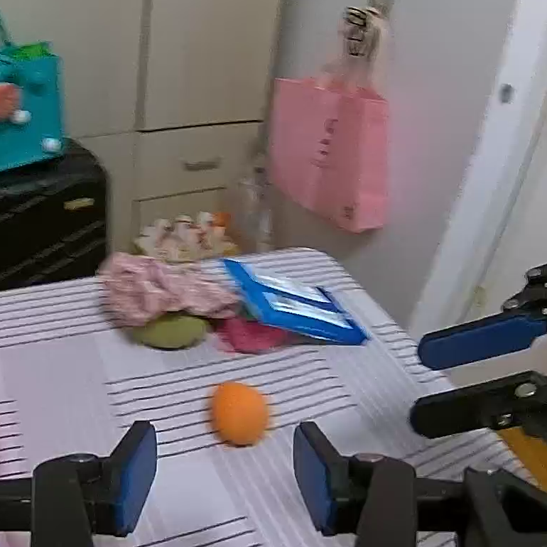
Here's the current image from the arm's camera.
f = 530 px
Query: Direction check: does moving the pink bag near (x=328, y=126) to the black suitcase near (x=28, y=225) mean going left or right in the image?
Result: left
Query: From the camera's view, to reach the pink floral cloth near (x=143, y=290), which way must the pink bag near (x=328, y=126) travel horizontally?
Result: left
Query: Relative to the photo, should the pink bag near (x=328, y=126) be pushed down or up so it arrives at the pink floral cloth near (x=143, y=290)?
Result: down
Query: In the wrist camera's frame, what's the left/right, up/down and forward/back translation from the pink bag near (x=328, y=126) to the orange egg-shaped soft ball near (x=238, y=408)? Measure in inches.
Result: 8.3 in to the left / 17.3 in down / 25.8 in back
